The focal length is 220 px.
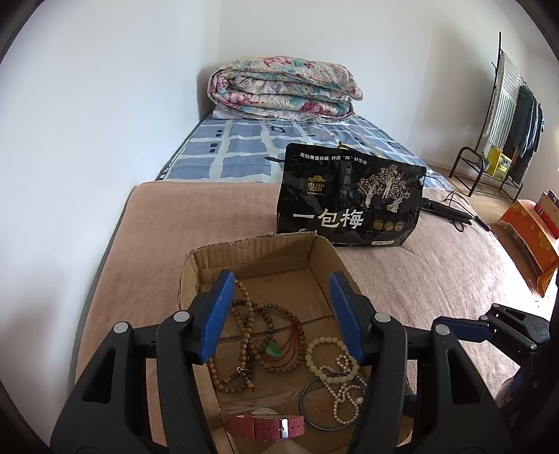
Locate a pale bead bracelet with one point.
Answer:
(327,360)

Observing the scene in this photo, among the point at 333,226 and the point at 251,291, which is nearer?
the point at 251,291

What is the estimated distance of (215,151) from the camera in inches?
24.37

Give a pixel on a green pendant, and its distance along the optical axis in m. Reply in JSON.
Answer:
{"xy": [274, 349], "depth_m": 0.202}

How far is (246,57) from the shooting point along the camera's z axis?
0.754 m

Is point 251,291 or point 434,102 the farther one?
point 434,102

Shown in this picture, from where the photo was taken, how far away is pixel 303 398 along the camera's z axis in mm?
160

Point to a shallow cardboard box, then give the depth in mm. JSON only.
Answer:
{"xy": [196, 272], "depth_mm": 240}

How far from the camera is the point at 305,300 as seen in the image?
0.839ft

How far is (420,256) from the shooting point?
1.101 ft

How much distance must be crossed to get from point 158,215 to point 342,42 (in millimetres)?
1520

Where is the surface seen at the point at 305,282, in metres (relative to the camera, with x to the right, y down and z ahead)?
(0.034, 0.081, 0.277)

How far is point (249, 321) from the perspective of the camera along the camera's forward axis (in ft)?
0.724

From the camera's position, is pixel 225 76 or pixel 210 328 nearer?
pixel 210 328

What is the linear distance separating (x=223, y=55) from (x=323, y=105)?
2.478 ft

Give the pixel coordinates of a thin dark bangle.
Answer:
[314, 409]

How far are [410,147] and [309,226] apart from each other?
6.142 ft

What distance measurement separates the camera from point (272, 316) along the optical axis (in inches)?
9.18

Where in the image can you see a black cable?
[462,205]

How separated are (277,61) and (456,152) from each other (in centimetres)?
211.1

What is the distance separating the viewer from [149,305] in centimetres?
22.0

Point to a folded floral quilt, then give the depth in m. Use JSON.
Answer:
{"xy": [283, 87], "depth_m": 0.850}

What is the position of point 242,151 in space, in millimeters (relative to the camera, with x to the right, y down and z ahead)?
(-114, -210, 621)
